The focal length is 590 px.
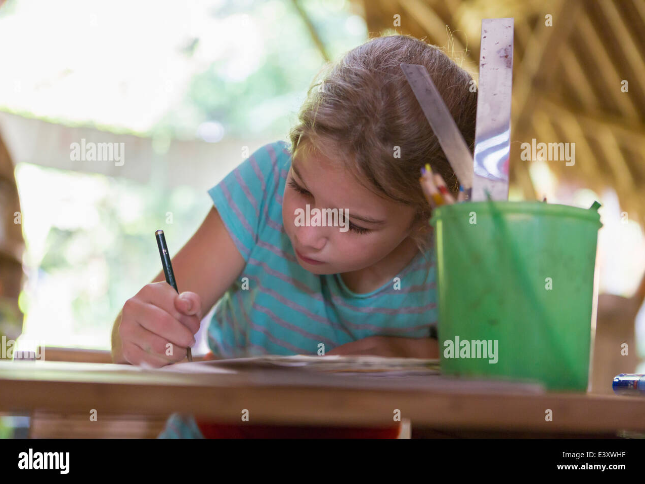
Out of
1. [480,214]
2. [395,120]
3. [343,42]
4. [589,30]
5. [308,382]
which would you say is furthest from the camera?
[343,42]

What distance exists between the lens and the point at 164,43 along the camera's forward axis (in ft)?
25.1

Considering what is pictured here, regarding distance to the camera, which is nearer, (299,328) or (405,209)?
(405,209)

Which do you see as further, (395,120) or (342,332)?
(342,332)

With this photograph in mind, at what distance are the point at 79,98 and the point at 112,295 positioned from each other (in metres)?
2.61

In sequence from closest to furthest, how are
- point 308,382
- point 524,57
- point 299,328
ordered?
point 308,382, point 299,328, point 524,57

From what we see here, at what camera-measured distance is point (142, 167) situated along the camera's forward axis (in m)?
3.37

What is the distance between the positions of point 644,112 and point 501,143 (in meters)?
5.60

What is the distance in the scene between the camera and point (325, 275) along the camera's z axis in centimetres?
102

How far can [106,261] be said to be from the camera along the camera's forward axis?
7996 mm

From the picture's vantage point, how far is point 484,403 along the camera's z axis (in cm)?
33

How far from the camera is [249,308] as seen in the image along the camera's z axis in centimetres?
104

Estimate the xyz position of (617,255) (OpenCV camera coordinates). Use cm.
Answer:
(304, 14, 607)

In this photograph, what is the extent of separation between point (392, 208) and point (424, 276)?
22 cm

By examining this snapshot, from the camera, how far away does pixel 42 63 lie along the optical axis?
6.88 m

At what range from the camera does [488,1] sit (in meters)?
4.13

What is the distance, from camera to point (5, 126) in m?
3.04

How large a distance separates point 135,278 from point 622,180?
6226 millimetres

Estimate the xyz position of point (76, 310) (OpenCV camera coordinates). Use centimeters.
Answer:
(-322, 89, 769)

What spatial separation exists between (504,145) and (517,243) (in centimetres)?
10

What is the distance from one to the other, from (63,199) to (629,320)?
6.97 m

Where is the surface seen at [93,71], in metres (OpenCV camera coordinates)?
(-2.81, -2.09, 7.23)

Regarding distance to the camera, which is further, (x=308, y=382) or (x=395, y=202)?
(x=395, y=202)
